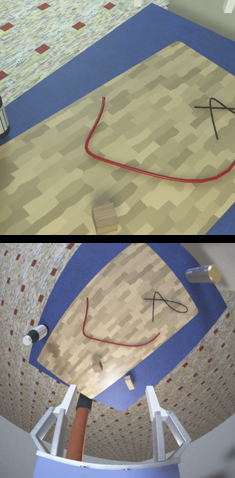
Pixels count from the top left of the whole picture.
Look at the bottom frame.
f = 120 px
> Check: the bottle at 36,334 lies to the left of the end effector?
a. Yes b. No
a. Yes
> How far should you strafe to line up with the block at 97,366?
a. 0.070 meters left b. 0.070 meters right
a. 0.070 meters left
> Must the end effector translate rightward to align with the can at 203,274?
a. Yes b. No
a. Yes
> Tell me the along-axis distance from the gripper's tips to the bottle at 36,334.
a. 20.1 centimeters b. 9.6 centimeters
a. 20.1 centimeters
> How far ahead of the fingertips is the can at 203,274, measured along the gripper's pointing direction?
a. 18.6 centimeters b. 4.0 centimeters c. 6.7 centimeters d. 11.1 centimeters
a. 18.6 centimeters
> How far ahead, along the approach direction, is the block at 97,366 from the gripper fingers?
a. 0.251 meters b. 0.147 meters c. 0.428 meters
a. 0.251 meters
